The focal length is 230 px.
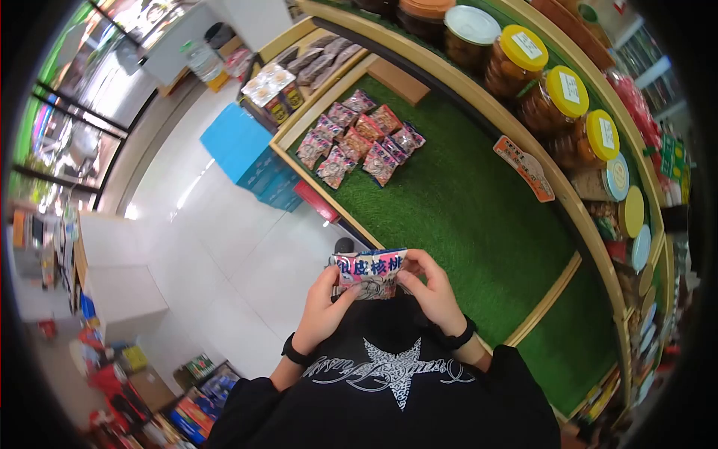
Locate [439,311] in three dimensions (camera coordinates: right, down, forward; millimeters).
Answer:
(115, 128, 286)

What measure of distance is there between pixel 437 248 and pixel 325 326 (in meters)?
0.53

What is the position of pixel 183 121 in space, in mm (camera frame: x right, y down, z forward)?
(-1586, -898, 1510)

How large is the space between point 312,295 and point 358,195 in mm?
495

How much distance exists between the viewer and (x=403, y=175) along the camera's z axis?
741 millimetres

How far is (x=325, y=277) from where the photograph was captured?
1.039 ft

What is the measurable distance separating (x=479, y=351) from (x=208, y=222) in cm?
193.3

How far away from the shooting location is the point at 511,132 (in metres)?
0.31

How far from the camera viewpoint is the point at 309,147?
0.72m

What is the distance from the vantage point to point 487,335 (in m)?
0.69

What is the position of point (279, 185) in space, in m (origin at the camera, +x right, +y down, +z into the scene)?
(-0.364, -0.160, 1.038)

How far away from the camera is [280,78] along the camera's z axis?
62.2 cm

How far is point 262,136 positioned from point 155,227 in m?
1.76

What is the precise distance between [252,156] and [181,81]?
7.231 ft

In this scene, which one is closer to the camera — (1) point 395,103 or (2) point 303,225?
(1) point 395,103

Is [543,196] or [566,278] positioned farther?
[566,278]

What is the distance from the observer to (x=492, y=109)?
31.3 centimetres

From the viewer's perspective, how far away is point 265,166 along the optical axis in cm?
85.6

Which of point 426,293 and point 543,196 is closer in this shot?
point 426,293

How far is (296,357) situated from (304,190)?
0.78m

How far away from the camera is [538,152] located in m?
0.28

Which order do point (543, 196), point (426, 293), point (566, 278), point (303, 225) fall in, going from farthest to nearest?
point (303, 225) > point (566, 278) > point (543, 196) > point (426, 293)

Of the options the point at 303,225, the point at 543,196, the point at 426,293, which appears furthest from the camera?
the point at 303,225
